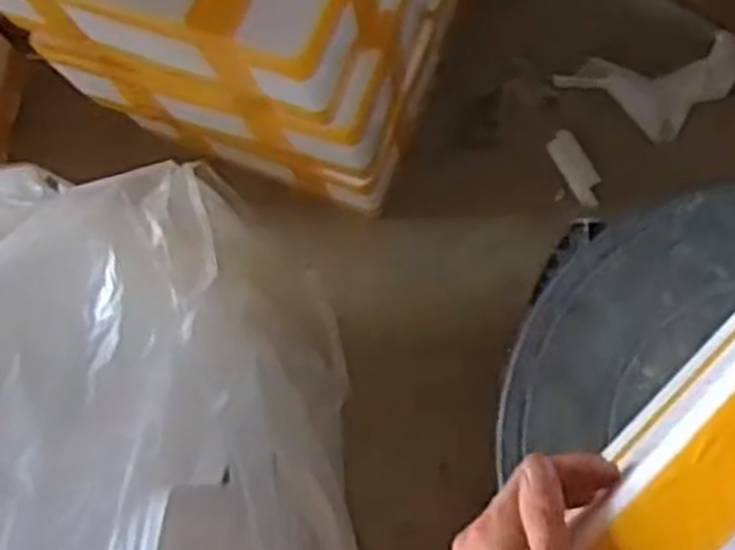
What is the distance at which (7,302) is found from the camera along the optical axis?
75.5 cm

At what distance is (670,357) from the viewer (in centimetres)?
64.4

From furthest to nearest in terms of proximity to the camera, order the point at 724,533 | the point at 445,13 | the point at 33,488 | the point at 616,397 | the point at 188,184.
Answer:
the point at 445,13 > the point at 188,184 > the point at 33,488 > the point at 616,397 > the point at 724,533

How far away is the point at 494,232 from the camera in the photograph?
1.155 metres

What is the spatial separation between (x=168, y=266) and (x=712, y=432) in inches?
19.01

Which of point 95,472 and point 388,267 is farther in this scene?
point 388,267

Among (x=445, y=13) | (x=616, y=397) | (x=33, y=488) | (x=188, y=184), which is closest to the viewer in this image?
(x=616, y=397)

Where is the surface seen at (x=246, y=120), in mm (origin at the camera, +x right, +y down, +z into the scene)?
(-114, -148, 899)

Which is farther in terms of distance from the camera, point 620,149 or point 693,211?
point 620,149

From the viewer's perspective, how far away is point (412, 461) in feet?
3.764

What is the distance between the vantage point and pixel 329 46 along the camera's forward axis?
2.453 ft

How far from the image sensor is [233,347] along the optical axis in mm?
824

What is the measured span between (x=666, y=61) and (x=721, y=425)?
32.34 inches

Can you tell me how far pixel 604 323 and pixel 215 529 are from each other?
1.478 feet

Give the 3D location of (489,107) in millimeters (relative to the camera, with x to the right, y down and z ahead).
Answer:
(148, -203, 1126)

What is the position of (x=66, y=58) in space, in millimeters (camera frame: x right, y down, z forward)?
(-290, -210, 922)

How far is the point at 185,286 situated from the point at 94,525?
0.210m

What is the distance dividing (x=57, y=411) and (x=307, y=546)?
27.9 centimetres

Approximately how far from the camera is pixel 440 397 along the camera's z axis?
45.62 inches

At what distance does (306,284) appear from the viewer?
1.015 m

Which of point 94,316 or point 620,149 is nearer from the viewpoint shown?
point 94,316

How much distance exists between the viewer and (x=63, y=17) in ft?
2.658

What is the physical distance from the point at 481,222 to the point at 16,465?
1.959ft
